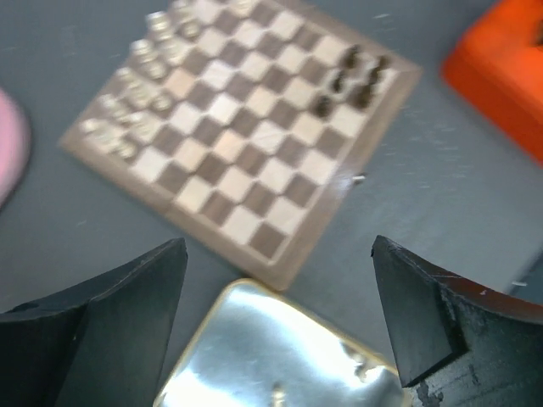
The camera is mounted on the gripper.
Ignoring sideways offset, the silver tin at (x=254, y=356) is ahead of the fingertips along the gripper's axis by 0.014 m.
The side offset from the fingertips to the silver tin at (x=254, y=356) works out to 0.022 m left.
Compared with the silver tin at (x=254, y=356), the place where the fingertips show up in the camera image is higher.
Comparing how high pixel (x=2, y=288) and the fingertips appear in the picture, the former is lower.
